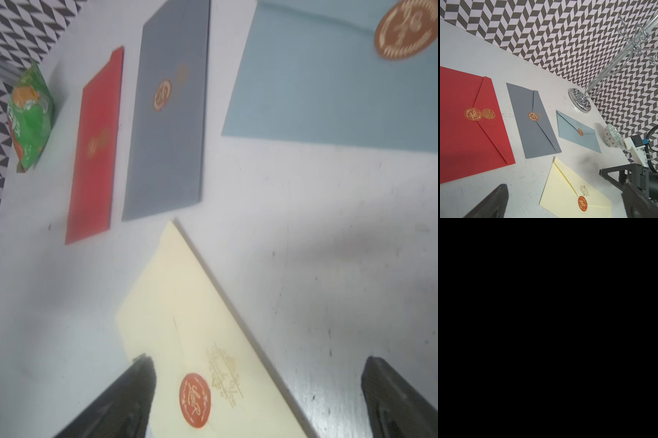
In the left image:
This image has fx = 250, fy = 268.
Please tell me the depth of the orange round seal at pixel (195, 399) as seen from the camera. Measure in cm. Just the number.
16
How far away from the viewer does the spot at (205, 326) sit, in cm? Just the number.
16
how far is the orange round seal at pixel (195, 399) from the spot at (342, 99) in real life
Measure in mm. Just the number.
191
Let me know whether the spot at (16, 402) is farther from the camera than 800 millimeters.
no
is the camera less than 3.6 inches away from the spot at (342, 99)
no
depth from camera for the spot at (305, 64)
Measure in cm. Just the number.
15
